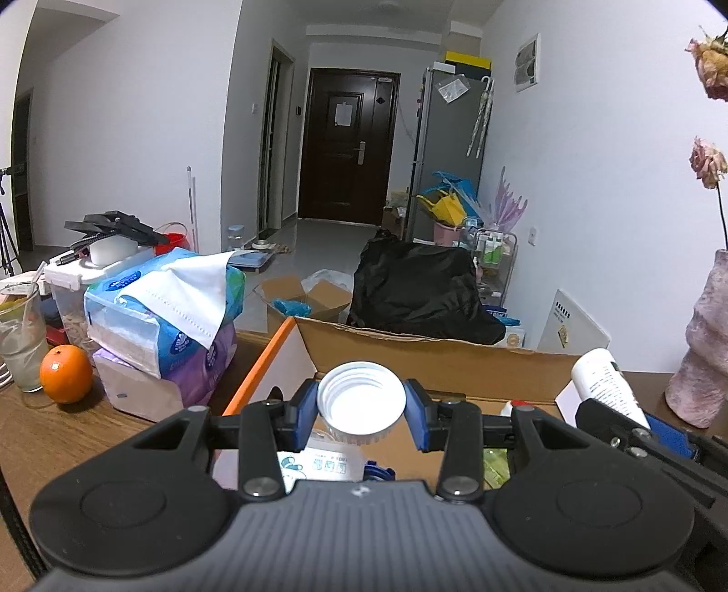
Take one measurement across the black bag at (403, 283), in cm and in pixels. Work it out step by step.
Actual size ~ 49.7 cm
Opposite edges: (354, 276), (479, 296)
Apparent size = sqrt((479 - 354)**2 + (296 - 276)**2) = 127 px
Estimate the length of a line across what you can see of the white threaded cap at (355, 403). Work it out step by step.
Actual size ~ 3.6 cm
Opposite edges: (323, 421), (400, 380)
Apparent size = sqrt((400 - 323)**2 + (421 - 380)**2) = 87 px
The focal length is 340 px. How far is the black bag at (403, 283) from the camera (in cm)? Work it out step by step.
Distance = focal length * actual size / apparent size = 340 * 49.7 / 127 = 133.1 cm
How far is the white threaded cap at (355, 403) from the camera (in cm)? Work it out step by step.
Distance = focal length * actual size / apparent size = 340 * 3.6 / 87 = 14.1 cm
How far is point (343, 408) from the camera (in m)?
0.14
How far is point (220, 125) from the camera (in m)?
2.07
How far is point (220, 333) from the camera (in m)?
0.32
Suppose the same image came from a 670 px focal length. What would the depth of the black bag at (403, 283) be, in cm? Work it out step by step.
Distance = focal length * actual size / apparent size = 670 * 49.7 / 127 = 262.2 cm
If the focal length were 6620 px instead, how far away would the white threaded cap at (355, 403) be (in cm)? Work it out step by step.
Distance = focal length * actual size / apparent size = 6620 * 3.6 / 87 = 273.9 cm
